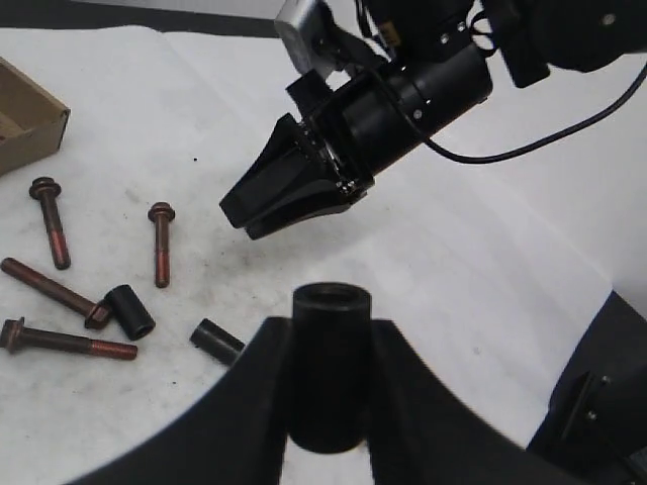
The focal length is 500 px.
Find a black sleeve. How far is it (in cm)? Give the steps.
Pixel: (331, 384)
Opposite edges: (328, 454), (334, 283)
Apparent size = sqrt((334 - 328)^2 + (454 - 283)^2) = 171 px
True size ≈ 3.6 cm
Depth = focal length * true size / apparent size = 500 * 3.6 / 171 = 10.5 cm
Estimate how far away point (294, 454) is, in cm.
31.5
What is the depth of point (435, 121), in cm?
30.8
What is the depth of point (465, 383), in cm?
42.6
